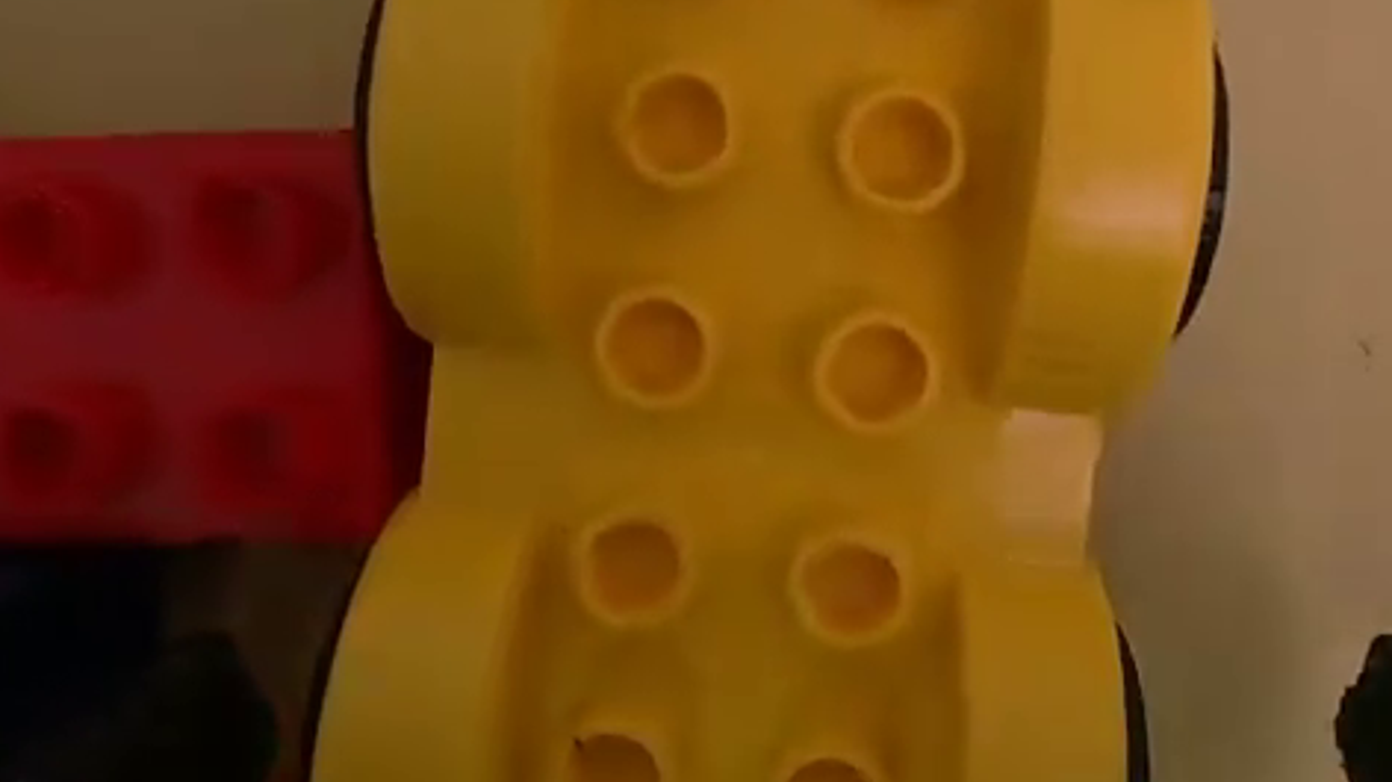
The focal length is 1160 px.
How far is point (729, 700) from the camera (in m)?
0.084
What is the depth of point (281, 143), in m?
0.088
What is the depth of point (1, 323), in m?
0.086
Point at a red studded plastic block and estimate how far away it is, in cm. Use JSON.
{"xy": [89, 340], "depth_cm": 8.6}
